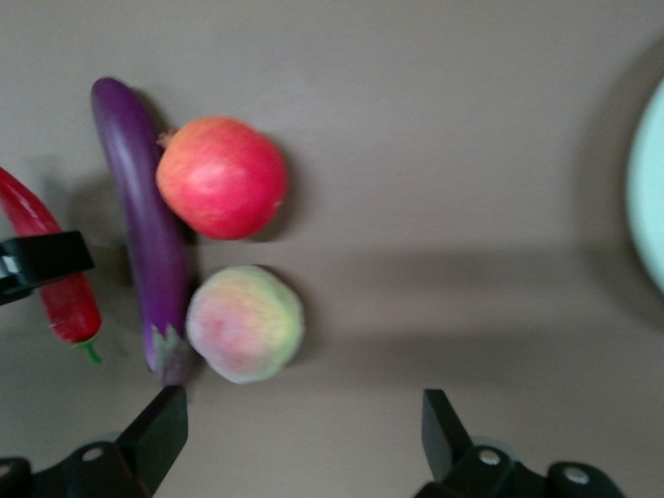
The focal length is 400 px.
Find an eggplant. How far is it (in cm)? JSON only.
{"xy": [146, 229], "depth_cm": 27.6}
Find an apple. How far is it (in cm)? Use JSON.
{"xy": [222, 177], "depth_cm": 23.2}
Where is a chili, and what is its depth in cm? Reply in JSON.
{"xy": [73, 310], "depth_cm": 27.0}
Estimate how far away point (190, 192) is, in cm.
23.5
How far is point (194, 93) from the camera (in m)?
0.296
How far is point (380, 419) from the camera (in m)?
0.318
